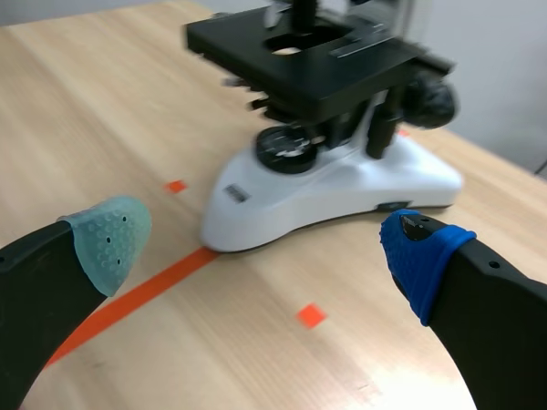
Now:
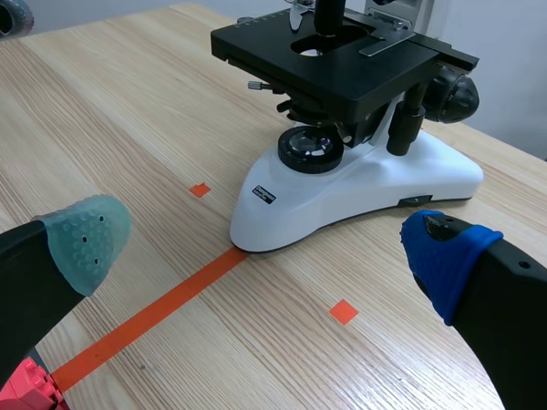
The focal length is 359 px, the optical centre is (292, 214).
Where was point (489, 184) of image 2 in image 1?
[470, 193]
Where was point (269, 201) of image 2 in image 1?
[242, 200]
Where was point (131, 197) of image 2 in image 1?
[106, 191]
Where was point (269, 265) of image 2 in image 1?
[240, 265]
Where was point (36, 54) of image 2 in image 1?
[22, 43]
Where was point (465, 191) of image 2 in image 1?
[445, 199]
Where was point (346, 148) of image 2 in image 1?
[323, 150]
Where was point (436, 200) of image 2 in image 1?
[415, 207]
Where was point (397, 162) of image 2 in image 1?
[375, 166]
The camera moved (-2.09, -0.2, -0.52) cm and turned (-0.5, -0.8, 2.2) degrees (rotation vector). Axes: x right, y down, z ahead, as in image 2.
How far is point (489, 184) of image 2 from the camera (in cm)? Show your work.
Same point in image 1: (470, 193)
Lens distortion: small
Without the rotation = (470, 193) rotated by (0.5, 0.8, -2.2) degrees = (475, 183)
Shift in x = 475 - 489 = -14 px
Pixels from centre = 475 - 292 = 183 px
Depth = (focal length · move right - pixels from centre · move ahead) / shift = (359 · (-2.09) - 183 · (-0.52)) / (-14) = (-750.31 - (-95.16)) / (-14) = -655.15 / (-14) = 46.8 cm
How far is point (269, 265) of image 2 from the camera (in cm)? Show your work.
Same point in image 1: (240, 265)
Lens distortion: small
Without the rotation = (240, 265) rotated by (0.5, 0.8, -2.2) degrees = (247, 264)
Shift in x = 247 - 269 = -22 px
Pixels from centre = 247 - 292 = -45 px
Depth = (focal length · move right - pixels from centre · move ahead) / shift = (359 · (-2.09) - (-45) · (-0.52)) / (-22) = (-750.31 - 23.4) / (-22) = -773.71 / (-22) = 35.2 cm
